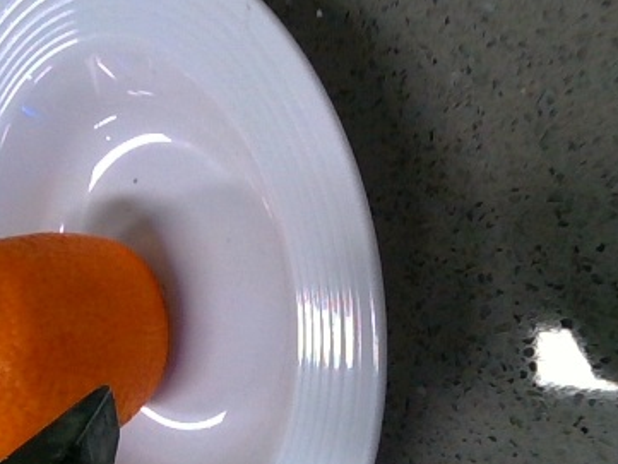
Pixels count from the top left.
1. Which one is closer to the lens, point [384, 435] or point [50, 120], in this image? Answer in a sentence.
Pretty sure it's point [384, 435].
2. Point [601, 307] is how far from the camera? Answer in a sentence.
It's roughly 6.0 in from the lens.
3. What distance is point [610, 124] from the camera at? Tell me briefly.
Close to 5.8 in.
4. Estimate the camera's range to point [471, 165]. Tell me briefly.
6.7 in or so.
